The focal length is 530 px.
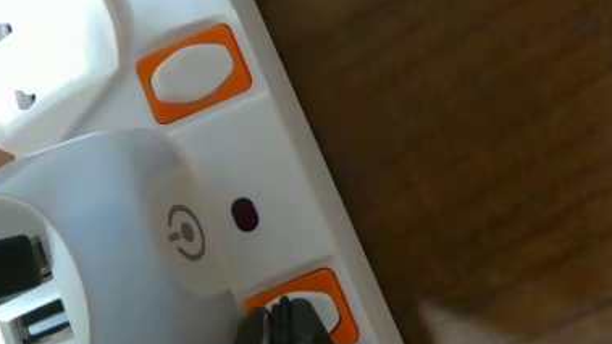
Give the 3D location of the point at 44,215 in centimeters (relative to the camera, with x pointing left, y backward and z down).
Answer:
(4.0, -7.7, 0.7)

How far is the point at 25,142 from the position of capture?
117 millimetres

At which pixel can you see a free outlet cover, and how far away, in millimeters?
(37, 46), 113 millimeters

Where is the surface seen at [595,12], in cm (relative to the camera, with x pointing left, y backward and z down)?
(-5.5, -10.5, -3.1)

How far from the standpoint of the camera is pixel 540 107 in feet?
0.357

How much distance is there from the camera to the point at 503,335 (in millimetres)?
113

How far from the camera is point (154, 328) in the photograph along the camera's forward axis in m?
0.078

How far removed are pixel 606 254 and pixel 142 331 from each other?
0.287ft

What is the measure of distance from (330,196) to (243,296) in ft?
0.095

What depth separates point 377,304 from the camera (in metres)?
0.113

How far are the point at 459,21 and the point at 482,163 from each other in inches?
1.19

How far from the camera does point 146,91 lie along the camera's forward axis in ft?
0.354

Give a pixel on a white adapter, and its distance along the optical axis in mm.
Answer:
[54,289], 77 mm

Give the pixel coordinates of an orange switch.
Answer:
(325,312)

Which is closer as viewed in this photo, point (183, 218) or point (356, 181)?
point (183, 218)

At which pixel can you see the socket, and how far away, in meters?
(278, 141), 0.107 meters

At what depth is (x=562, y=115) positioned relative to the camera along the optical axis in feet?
0.353

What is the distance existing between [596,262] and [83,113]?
0.361 ft

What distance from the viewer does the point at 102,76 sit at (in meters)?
0.108

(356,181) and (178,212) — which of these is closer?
(178,212)
